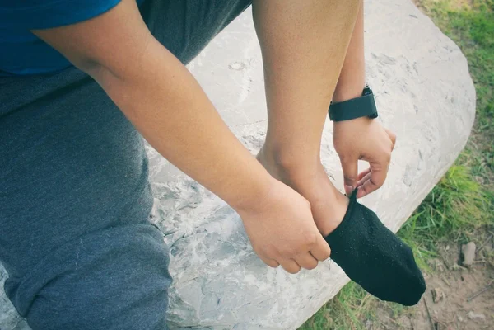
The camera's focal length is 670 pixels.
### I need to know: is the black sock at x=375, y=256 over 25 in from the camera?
Yes

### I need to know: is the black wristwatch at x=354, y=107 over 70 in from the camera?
No

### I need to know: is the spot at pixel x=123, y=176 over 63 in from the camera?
No

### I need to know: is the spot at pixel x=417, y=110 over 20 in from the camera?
Yes

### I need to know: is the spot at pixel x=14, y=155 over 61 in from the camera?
No

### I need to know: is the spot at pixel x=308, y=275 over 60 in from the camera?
No

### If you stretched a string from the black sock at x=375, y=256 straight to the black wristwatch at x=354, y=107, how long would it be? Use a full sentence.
The estimated distance from the black wristwatch at x=354, y=107 to the black sock at x=375, y=256 is 7.3 in.

